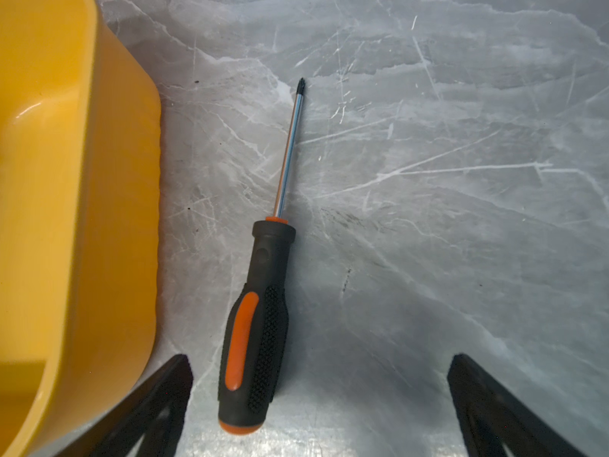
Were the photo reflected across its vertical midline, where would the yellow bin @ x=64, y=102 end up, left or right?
Right.
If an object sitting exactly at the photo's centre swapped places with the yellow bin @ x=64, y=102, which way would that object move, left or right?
Left.
